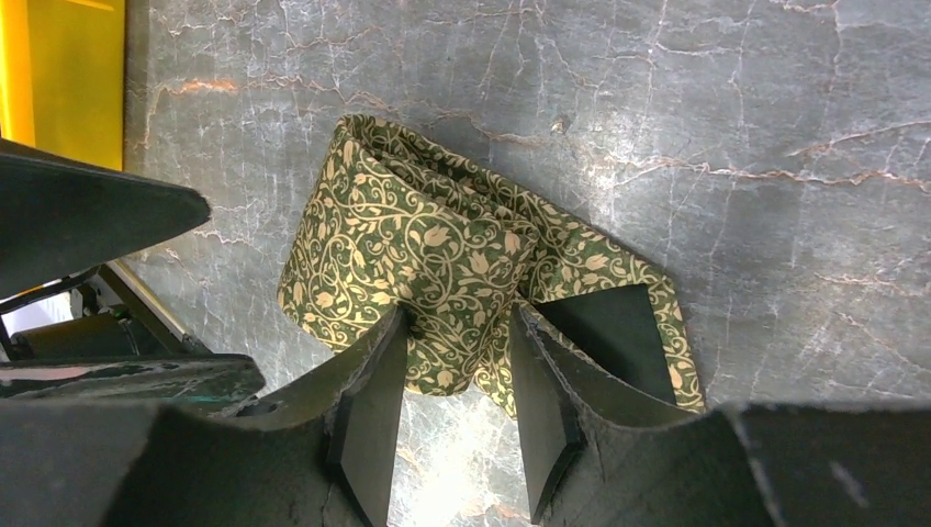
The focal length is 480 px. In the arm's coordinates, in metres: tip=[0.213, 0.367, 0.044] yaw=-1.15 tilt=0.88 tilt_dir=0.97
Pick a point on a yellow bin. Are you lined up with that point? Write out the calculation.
Yellow bin: at (63, 35)
Spot straight below the gripper: (458, 318)
Error right in the picture ≈ -0.259 m
Error up in the picture ≈ 0.122 m
Picture right, in the arm's axes = (cos(yaw), sin(yaw)) = (cos(-1.15), sin(-1.15)) = (0.408, -0.913)
Picture up, in the arm's axes = (-sin(yaw), cos(yaw)) = (0.913, 0.408)
Move = error right × picture right + error up × picture up = -0.259 × (0.408, -0.913) + 0.122 × (0.913, 0.408) = (0.006, 0.286) m
New position = tip + move = (0.213, 0.367) + (0.006, 0.286) = (0.219, 0.653) m
Distance to move = √(0.006² + 0.286²) = 0.286 m
Lined up (within 0.02 m)? 0.286 ≥ 0.02, so no
